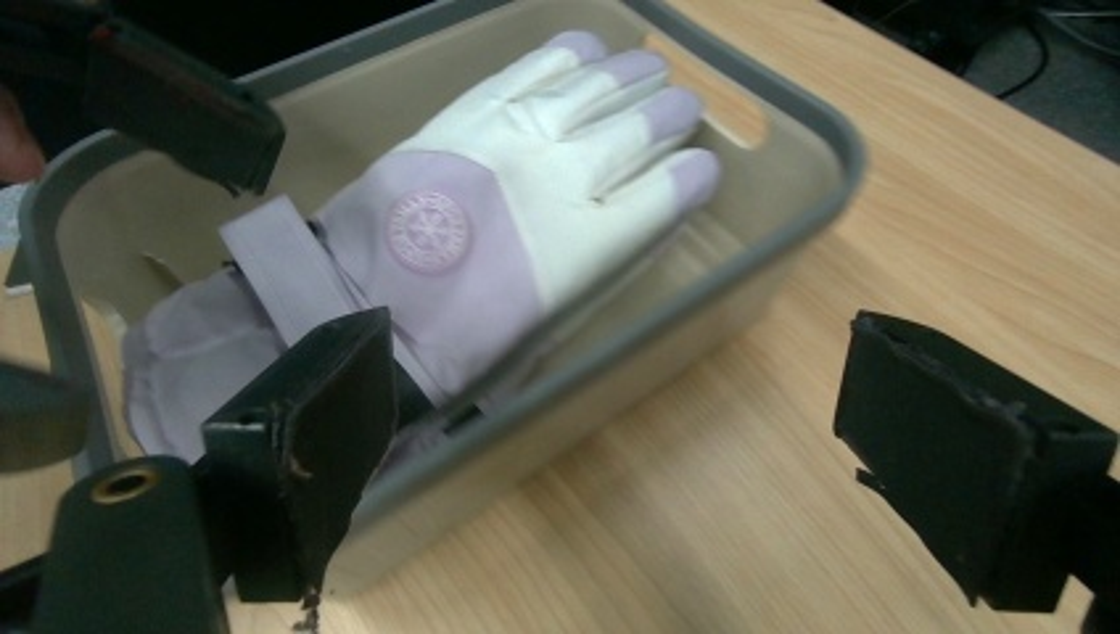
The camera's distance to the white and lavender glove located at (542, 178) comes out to 21.4 cm.
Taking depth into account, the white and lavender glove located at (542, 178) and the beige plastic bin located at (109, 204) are 17.6 cm apart.
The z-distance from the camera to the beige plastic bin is 22.9 cm.
